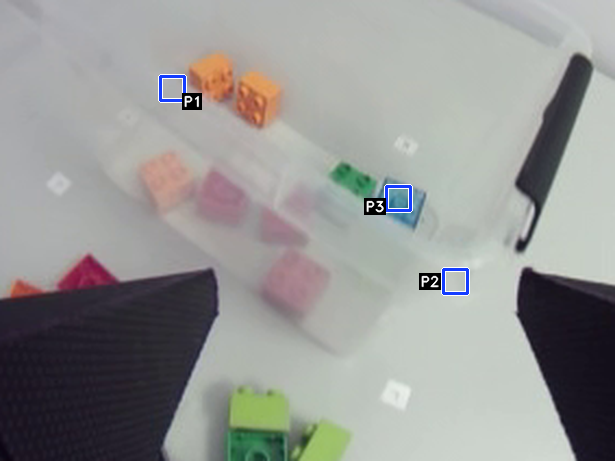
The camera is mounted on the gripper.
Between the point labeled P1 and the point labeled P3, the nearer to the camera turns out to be the point labeled P1.
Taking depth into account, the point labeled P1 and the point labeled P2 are twelve centimetres apart.
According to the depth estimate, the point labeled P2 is fourteen centimetres from the camera.
